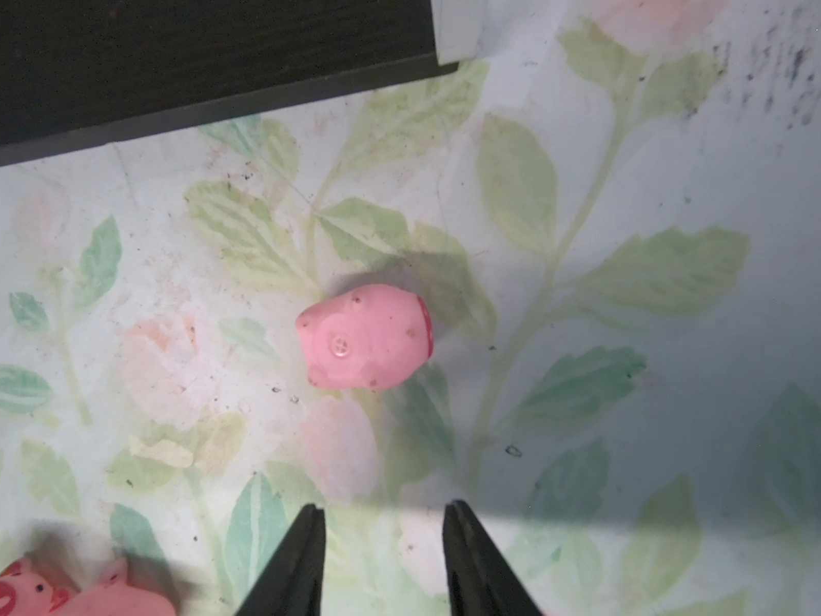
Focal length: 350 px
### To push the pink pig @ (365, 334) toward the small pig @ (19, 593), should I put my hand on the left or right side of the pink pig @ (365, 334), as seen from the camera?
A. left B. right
B

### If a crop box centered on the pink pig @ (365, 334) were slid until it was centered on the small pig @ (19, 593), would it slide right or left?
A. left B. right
A

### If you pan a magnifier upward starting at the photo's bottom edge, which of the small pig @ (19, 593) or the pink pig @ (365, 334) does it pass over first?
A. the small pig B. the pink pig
A

